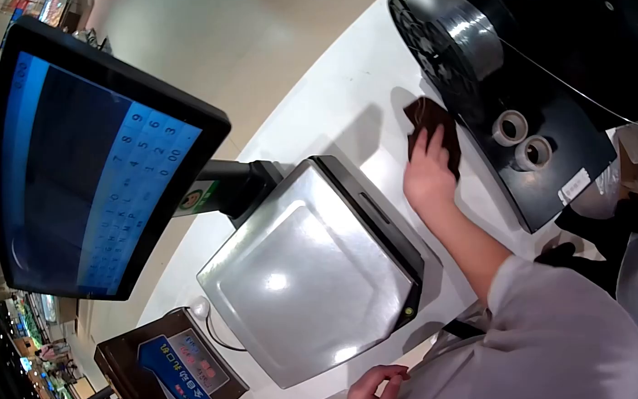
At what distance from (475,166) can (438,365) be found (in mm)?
359

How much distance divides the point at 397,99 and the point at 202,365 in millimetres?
859

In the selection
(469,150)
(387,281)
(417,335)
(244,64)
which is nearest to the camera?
(387,281)

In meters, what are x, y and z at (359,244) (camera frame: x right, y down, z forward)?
(0.057, 0.065, 0.395)

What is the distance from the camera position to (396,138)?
513mm

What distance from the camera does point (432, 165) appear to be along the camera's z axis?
0.438 m

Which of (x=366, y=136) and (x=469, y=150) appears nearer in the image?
(x=469, y=150)

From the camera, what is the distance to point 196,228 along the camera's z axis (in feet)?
2.501

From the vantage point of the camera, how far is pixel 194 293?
77.0 centimetres

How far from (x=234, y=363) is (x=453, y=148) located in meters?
0.835

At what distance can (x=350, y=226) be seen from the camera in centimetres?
39.8

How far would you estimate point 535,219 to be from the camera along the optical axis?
0.370 meters

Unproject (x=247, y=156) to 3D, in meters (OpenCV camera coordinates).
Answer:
(-0.169, -0.099, 0.639)

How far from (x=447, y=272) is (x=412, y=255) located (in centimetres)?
11.2

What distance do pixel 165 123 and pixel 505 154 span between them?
47.7cm

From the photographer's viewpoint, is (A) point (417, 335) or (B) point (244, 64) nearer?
(A) point (417, 335)

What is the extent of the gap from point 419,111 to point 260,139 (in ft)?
1.151

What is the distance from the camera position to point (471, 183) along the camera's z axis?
46.2 cm

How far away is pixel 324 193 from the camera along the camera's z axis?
410mm

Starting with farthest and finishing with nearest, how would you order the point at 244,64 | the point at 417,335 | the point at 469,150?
1. the point at 244,64
2. the point at 417,335
3. the point at 469,150

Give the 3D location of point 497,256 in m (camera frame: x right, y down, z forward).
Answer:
(0.264, 0.093, 0.354)

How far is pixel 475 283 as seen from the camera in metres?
0.362
